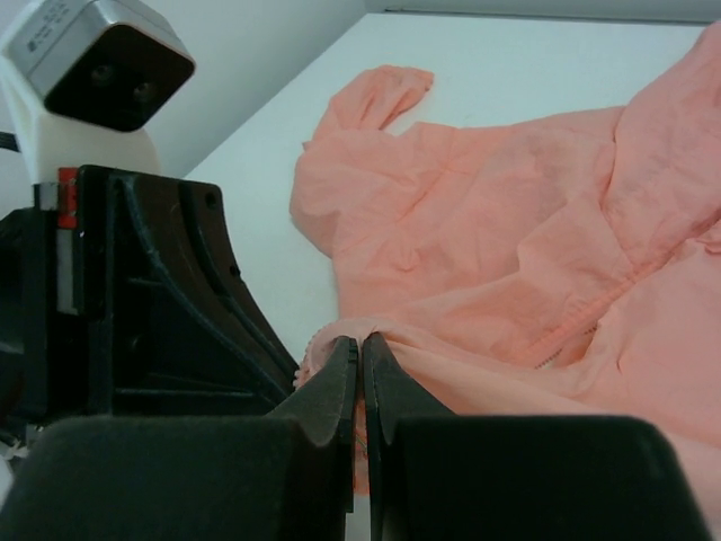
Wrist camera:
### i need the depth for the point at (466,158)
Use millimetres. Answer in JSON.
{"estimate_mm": 468}

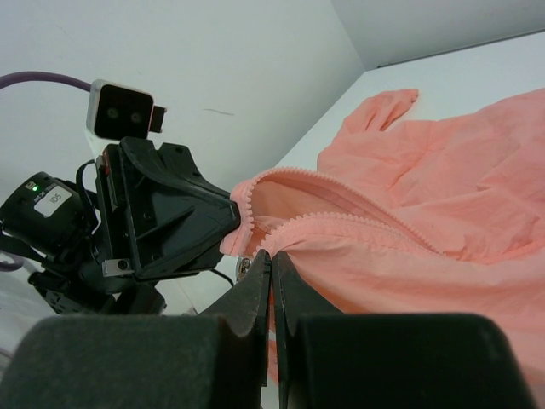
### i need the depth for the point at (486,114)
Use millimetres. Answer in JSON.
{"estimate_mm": 399}

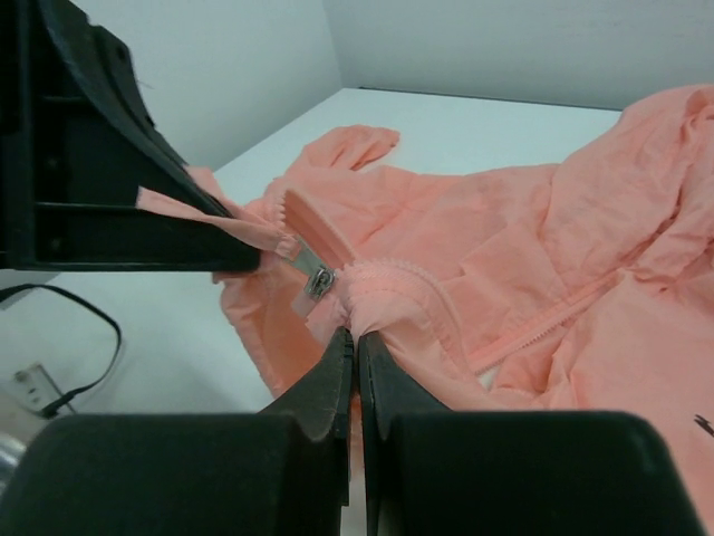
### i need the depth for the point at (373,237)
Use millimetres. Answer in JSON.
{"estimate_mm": 483}

